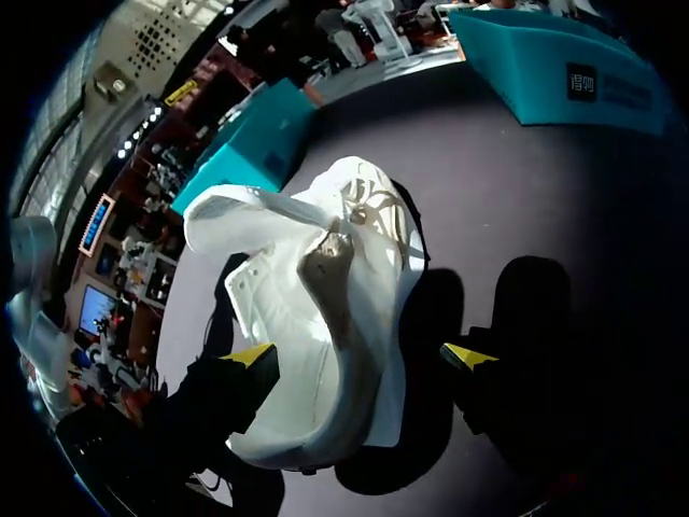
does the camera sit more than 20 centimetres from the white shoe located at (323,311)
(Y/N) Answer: N
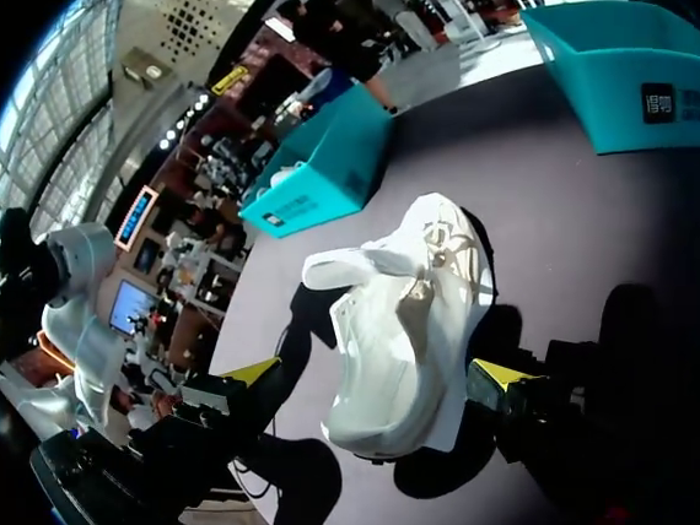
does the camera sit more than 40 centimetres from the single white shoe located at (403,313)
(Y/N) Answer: N
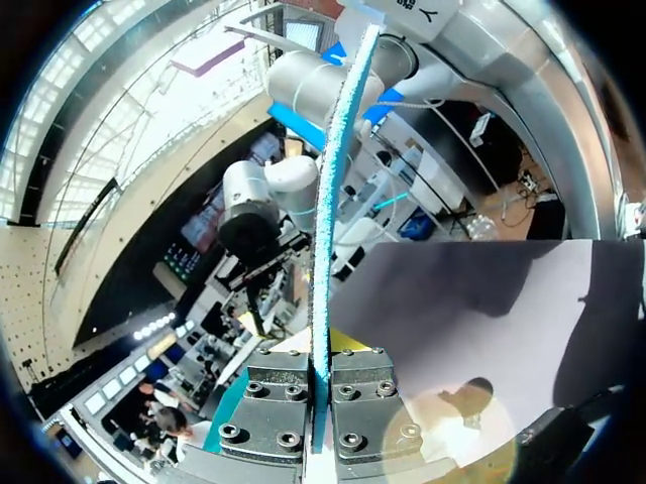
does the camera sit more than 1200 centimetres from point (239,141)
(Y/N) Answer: N
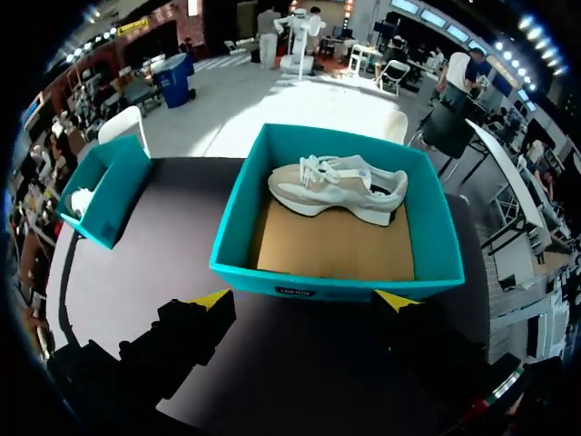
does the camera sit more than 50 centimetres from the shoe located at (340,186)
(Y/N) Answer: N
